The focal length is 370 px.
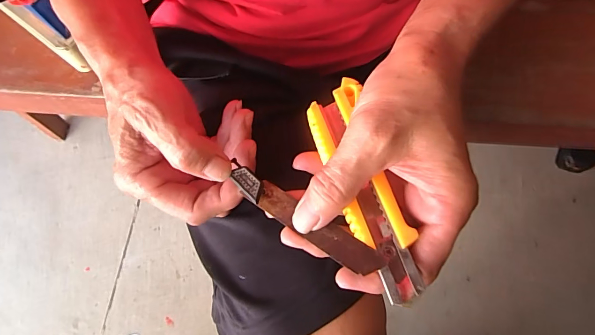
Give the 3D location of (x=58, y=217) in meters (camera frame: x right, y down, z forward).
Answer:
(-0.584, 0.122, 0.895)

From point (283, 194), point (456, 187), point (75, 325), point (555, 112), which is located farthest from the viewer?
point (75, 325)

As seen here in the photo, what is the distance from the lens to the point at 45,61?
2.013 feet

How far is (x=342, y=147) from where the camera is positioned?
0.195 meters

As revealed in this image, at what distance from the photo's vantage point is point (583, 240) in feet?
2.774

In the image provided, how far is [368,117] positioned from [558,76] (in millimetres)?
564

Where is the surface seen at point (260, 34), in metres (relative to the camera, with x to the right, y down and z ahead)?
(-0.036, -0.130, 0.360)

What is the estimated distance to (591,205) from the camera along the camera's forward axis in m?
0.859

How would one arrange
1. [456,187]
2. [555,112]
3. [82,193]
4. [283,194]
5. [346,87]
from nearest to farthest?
[456,187] < [283,194] < [346,87] < [555,112] < [82,193]

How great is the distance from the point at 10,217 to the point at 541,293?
4.074 feet

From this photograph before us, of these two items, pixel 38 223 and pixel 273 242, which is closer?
pixel 273 242

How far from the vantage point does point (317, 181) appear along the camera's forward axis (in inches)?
7.88

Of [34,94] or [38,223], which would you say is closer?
[34,94]

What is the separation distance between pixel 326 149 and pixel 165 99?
106mm

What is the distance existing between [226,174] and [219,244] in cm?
7.3

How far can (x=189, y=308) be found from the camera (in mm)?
802

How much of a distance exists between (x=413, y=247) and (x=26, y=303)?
0.966m

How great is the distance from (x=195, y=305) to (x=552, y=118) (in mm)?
760

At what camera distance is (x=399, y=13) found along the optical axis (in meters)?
0.366

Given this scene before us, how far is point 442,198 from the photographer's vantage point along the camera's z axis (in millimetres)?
192

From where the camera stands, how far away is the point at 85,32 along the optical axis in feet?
0.866

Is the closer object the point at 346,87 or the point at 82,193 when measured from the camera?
the point at 346,87

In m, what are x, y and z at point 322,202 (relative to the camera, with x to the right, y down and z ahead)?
(0.013, 0.019, 0.200)
